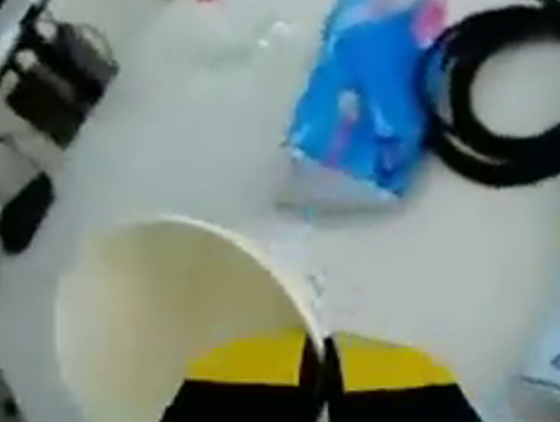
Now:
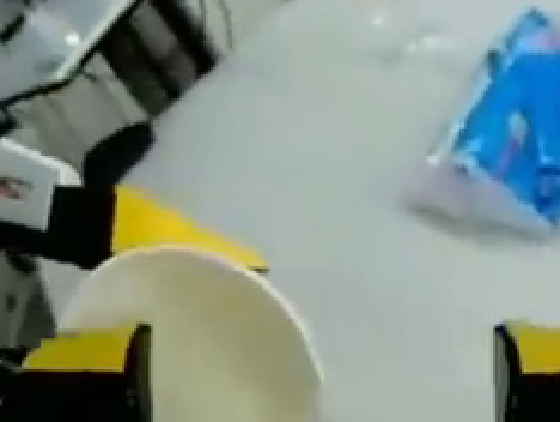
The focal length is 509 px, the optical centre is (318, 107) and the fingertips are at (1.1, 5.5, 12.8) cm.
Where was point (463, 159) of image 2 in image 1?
[292, 151]
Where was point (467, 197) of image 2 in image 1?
[304, 188]
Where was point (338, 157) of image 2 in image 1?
[203, 168]
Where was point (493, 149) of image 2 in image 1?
[321, 134]
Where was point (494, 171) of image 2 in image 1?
[324, 156]
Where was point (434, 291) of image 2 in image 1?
[295, 285]
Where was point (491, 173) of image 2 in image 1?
[321, 160]
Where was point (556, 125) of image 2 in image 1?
[389, 93]
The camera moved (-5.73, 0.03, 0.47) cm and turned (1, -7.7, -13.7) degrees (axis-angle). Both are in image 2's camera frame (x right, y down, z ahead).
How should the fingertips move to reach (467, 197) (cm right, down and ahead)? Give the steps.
In image 1: (304, 188)
Lens distortion: small
Without the rotation = (304, 188) rotated by (-1, 7.7, 13.7) degrees = (352, 200)
Shift in x = 352 - 467 = -115 px
Pixels from centre = 352 - 318 = 34 px
Depth = (focal length × move right - pixels from centre × move ahead) / shift = (509 × (-5.73) - 34 × 0.47) / (-115) = (-2916.57 - 15.98) / (-115) = -2932.55 / (-115) = 25.5 cm
Right of the camera ≈ 7.8 cm
Down from the camera ≈ 4.7 cm
From the fingertips = (right, down, depth) - fingertips = (7.8, 4.7, 25.5) - (1.1, 5.5, 12.8) = (6.7, -0.8, 12.7) cm
Is that point where the fingertips would close? no
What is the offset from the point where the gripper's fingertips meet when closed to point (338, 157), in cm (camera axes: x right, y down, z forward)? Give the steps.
In image 1: (203, 168)
Lens distortion: small
Without the rotation = (203, 168) rotated by (-1, 7.7, 13.7) degrees = (261, 155)
Shift in x = 261 - 338 = -77 px
Pixels from centre = 261 - 318 = -57 px
Depth = (focal length × move right - pixels from centre × move ahead) / shift = (509 × (-5.73) - (-57) × 0.47) / (-77) = (-2916.57 - (-26.79)) / (-77) = -2889.78 / (-77) = 37.5 cm
Right of the camera = (x - centre x) × depth / focal length = (338 - 318) × 37.5 / 509 = 1.5 cm
Down from the camera = (y - centre y) × depth / focal length = (157 - 107) × 37.5 / 509 = 3.7 cm
From the fingertips = (right, down, depth) - fingertips = (1.5, 3.7, 37.5) - (1.1, 5.5, 12.8) = (0.4, -1.8, 24.7) cm
Is that point where the fingertips would close? no
